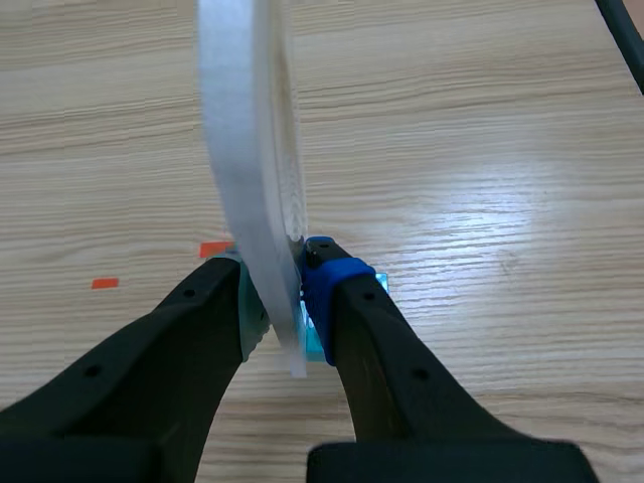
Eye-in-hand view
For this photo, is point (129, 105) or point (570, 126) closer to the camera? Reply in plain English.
Weighing point (129, 105) against point (570, 126) for camera distance, the nearer is point (570, 126).
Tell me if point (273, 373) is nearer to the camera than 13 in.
yes
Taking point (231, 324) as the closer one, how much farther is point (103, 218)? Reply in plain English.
The range offset of point (103, 218) beyond point (231, 324) is 5.3 in.
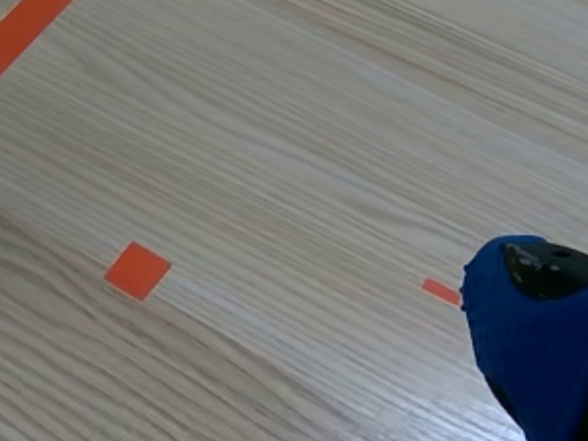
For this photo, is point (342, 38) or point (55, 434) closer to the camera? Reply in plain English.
Weighing point (342, 38) against point (55, 434) for camera distance, the nearer is point (55, 434).
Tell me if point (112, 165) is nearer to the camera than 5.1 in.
no
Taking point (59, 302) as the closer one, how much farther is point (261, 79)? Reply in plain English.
The range offset of point (261, 79) beyond point (59, 302) is 2.5 in.
